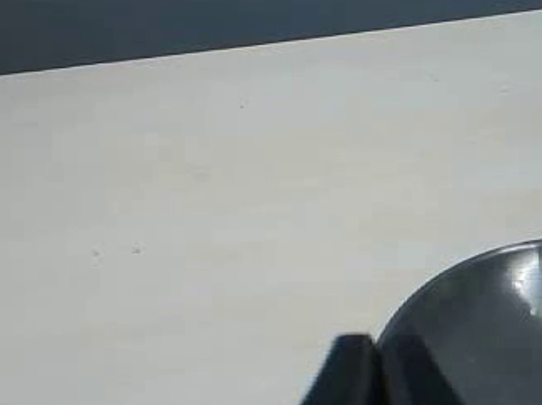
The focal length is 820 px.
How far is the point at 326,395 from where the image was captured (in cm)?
9.6

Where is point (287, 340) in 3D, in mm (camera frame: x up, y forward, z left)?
(-65, 388, -8)

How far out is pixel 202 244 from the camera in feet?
1.512

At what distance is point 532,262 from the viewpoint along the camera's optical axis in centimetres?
38.8

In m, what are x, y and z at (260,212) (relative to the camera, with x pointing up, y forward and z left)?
(-0.006, 0.478, 0.006)

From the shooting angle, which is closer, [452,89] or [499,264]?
[499,264]

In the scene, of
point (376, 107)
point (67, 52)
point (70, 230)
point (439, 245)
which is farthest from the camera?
point (67, 52)

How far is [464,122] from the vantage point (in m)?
0.536

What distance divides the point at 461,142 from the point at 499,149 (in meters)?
0.025

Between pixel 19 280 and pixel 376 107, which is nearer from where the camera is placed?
pixel 19 280

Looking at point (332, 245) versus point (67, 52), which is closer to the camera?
point (332, 245)

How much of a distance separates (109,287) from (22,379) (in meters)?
0.066

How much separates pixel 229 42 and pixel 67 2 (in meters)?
0.162

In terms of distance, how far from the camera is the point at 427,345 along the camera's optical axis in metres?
0.356

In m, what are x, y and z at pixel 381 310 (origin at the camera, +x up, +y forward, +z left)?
(-0.053, 0.395, -0.053)

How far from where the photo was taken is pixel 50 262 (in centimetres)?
46.4

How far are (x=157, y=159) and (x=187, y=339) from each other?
177 mm

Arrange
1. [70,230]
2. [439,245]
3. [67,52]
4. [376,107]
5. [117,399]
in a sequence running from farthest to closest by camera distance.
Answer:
[67,52]
[376,107]
[70,230]
[439,245]
[117,399]

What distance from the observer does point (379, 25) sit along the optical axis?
2.824 ft

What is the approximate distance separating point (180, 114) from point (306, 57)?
0.394ft

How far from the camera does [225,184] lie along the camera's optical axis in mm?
508

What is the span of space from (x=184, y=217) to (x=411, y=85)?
20.6 cm

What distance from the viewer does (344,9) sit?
85.0 centimetres
